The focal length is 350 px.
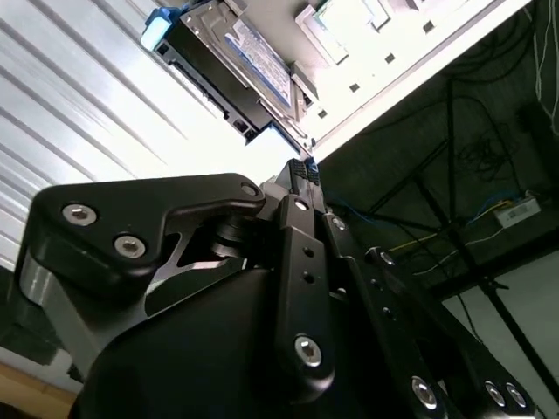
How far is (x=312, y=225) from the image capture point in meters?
0.117

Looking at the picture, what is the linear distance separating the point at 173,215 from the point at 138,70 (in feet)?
0.965

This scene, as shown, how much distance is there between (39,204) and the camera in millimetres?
69

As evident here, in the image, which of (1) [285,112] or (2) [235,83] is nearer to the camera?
(2) [235,83]

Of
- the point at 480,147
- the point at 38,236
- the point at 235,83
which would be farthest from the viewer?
the point at 480,147

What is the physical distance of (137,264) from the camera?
2.71 inches

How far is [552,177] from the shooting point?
1.335 metres

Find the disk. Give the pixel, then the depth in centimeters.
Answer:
(231, 62), 18.3 centimeters

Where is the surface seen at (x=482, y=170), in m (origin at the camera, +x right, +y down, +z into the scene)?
(0.785, -0.144, 1.317)

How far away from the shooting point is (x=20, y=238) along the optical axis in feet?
1.462

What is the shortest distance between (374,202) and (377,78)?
1.106 meters

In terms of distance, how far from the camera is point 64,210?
0.071 meters

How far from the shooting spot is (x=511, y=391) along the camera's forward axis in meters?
0.086

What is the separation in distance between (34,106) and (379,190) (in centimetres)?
120.5

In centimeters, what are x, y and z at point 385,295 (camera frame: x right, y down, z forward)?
(2.9, 2.4, 9.3)

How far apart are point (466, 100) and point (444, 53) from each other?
1013 millimetres

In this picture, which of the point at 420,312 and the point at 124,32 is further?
the point at 124,32

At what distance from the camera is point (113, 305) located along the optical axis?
0.232 feet
